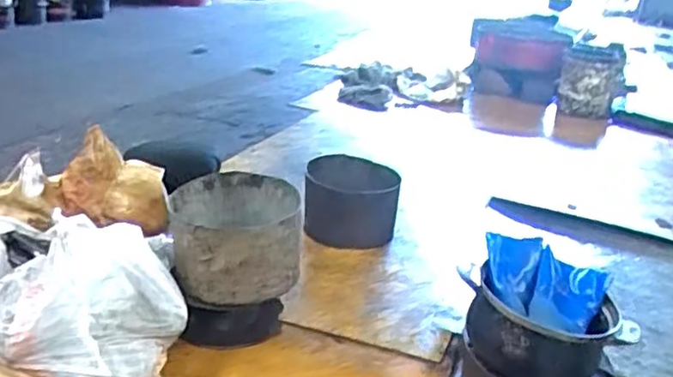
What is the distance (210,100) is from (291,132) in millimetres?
427

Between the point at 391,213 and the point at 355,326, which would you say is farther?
the point at 391,213

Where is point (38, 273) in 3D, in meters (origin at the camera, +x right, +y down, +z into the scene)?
(-0.521, 0.149, 1.139)

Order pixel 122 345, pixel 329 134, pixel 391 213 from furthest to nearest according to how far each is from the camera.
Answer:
pixel 329 134, pixel 391 213, pixel 122 345

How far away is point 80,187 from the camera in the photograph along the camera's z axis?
1269mm

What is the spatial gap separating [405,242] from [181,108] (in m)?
1.232

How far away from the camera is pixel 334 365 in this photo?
1.346m

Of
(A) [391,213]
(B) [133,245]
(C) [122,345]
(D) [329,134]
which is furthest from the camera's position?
(D) [329,134]

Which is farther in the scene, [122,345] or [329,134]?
[329,134]

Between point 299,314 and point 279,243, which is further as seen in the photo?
point 299,314

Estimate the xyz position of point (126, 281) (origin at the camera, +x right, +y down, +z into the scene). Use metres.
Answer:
(-0.392, 0.174, 1.218)

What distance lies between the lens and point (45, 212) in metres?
1.282

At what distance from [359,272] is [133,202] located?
59.5cm

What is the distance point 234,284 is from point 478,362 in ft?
1.627

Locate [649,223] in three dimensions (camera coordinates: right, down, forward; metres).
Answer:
(0.996, 0.111, 2.077)

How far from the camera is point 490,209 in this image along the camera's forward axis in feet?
6.679

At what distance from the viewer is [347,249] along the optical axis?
1769mm

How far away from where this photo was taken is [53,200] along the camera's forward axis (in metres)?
1.301

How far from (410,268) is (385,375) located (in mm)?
470

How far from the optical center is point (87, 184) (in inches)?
50.28

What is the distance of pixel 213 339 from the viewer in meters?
1.428

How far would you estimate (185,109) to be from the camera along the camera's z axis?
8.688 feet

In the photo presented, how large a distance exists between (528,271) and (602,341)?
0.552 feet
